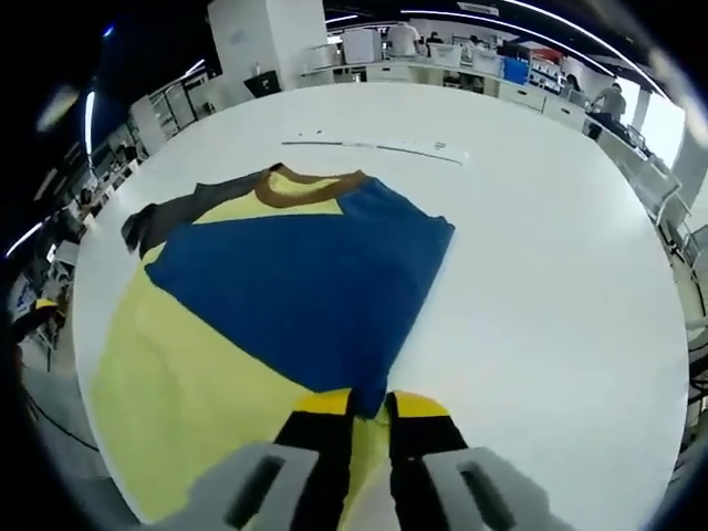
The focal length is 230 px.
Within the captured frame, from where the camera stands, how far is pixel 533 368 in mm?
113

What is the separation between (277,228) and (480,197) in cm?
19.7

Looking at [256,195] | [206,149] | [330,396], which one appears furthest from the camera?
[206,149]

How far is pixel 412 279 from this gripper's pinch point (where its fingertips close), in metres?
0.065

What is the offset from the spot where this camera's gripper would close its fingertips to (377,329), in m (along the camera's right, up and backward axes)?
(-0.005, 0.028, -0.009)

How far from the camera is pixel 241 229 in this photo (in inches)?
7.94

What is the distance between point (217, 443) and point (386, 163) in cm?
30.9

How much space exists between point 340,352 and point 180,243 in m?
0.235

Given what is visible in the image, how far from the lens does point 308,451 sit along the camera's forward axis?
0.056 m

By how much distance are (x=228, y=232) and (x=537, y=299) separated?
27.9cm

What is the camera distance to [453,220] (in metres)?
0.185

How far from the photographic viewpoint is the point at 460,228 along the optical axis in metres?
0.179

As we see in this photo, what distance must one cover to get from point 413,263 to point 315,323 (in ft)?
0.249

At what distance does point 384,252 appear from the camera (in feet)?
0.538

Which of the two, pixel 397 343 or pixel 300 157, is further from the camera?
pixel 300 157

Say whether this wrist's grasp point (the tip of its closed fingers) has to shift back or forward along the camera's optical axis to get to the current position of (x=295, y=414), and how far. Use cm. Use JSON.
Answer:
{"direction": "back", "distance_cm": 4.9}

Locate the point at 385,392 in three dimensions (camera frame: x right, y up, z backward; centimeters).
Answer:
(1.0, -5.9, -11.7)

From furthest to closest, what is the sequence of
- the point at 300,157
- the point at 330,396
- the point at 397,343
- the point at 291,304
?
1. the point at 300,157
2. the point at 291,304
3. the point at 397,343
4. the point at 330,396

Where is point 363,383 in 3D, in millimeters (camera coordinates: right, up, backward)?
(-2, -55, -120)

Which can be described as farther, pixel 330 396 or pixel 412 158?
pixel 412 158

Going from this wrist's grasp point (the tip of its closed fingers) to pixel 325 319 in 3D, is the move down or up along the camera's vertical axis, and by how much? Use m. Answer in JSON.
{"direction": "up", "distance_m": 0.033}

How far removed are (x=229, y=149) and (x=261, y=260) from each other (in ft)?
1.276

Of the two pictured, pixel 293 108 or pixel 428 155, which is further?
pixel 293 108

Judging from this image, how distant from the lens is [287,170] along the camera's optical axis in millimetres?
254

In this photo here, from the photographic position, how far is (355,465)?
0.097 m

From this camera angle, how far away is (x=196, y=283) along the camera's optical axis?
0.172 metres

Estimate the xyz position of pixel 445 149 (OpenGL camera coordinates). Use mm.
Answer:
(103, 177, -258)
